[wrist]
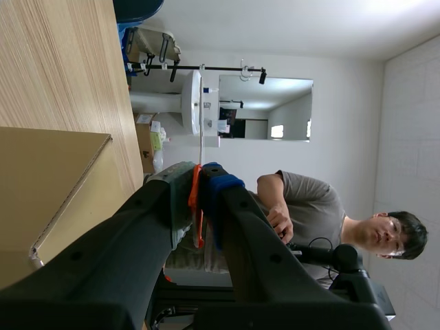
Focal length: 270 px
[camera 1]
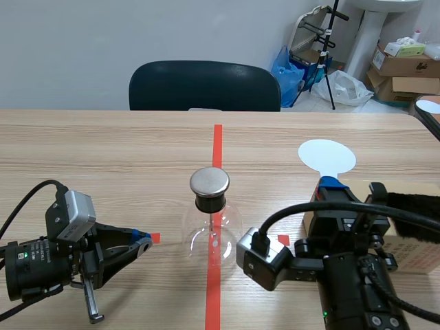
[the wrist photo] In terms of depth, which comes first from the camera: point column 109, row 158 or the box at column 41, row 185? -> box at column 41, row 185
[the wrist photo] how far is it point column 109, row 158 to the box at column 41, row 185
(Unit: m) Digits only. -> 0.05
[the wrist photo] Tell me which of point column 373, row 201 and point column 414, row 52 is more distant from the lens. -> point column 373, row 201
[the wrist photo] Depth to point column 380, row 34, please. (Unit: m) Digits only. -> 1.93
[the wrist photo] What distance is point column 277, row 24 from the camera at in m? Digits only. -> 1.87
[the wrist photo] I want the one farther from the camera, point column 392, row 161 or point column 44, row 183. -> point column 392, row 161
